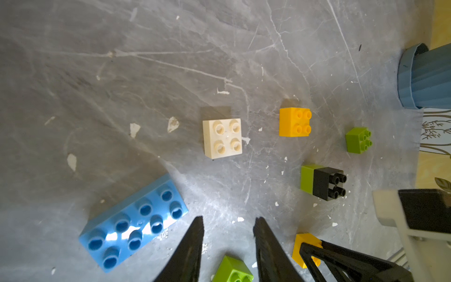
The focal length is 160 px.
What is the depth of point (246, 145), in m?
0.174
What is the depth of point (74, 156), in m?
0.109
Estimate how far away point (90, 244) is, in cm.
10.2
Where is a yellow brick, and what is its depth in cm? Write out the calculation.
Pixel: (295, 118)
Edge pixels: (279, 122), (309, 122)
Size in the image = 309 - 279 = 30 px
Actual size: about 3.5 cm
Distance = focal length * actual size / size in the image = 160 * 3.5 / 30 = 18.7 cm
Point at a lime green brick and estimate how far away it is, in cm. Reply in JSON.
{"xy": [234, 271], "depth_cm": 15.7}
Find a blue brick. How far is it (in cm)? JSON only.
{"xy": [114, 234], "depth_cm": 10.8}
